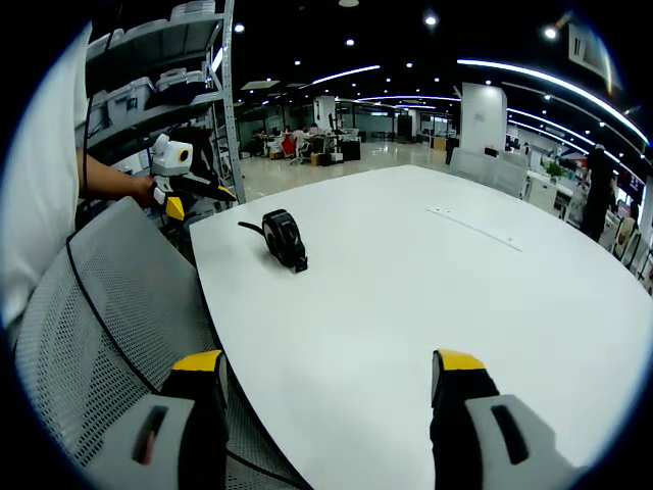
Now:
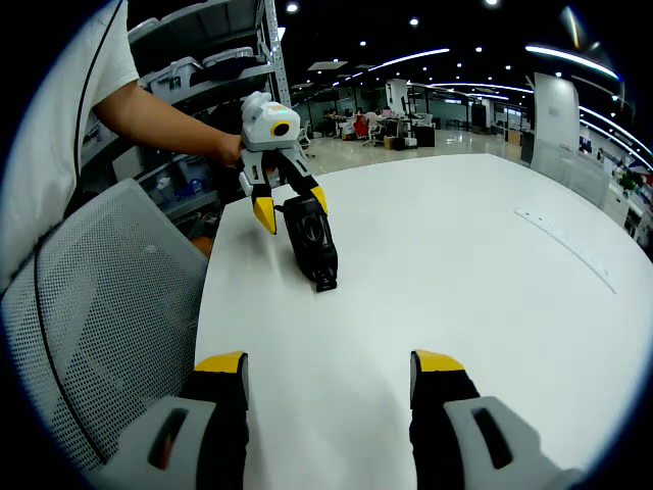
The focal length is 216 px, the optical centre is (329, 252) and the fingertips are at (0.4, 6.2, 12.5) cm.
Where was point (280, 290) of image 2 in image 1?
[267, 277]
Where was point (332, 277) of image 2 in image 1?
[304, 262]
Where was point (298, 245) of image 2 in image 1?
[279, 243]
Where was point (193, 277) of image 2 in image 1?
[188, 282]
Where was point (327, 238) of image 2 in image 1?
[297, 237]
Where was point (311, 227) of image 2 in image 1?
[289, 229]
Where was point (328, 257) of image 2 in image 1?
[298, 249]
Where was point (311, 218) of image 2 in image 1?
[288, 224]
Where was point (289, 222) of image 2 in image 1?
[272, 227]
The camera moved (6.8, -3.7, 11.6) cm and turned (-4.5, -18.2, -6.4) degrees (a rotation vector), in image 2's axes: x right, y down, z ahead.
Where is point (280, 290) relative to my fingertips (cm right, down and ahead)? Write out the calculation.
Same point in image 1: (267, 277)
Lens distortion: small
With the camera's turn undone = (267, 277) rotated by (4.5, 18.2, 6.4) degrees = (336, 256)
Shift in x = 336 - 280 = 56 px
Pixels from centre = 336 - 329 = 7 px
Depth = (focal length * move right - pixels from centre * move ahead) / shift = (216 * 6.8 - 7 * 11.6) / 56 = (1468.8 - 81.2) / 56 = 1387.6 / 56 = 24.8 cm
Right of the camera ≈ -5.9 cm
Down from the camera ≈ 4.5 cm
Offset = (right, down, depth) - fingertips = (-5.9, 4.5, 24.8) - (0.4, 6.2, 12.5) = (-6.3, -1.7, 12.3) cm
Would the fingertips close on that exact spot? no
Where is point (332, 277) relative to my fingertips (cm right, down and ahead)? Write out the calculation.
Same point in image 1: (304, 262)
Lens distortion: small
With the camera's turn undone = (304, 262) rotated by (4.5, 18.2, 6.4) degrees = (373, 246)
Shift in x = 373 - 332 = 41 px
Pixels from centre = 373 - 329 = 44 px
Depth = (focal length * move right - pixels from centre * move ahead) / shift = (216 * 6.8 - 44 * 11.6) / 41 = (1468.8 - 510.4) / 41 = 958.4 / 41 = 23.4 cm
Right of the camera = (x - centre x) * depth / focal length = (332 - 329) * 23.4 / 216 = 0.3 cm
Down from the camera = (y - centre y) * depth / focal length = (277 - 252) * 23.4 / 216 = 2.7 cm
Offset = (right, down, depth) - fingertips = (0.3, 2.7, 23.4) - (0.4, 6.2, 12.5) = (-0.1, -3.5, 10.9) cm
Would the fingertips close on that exact spot? no
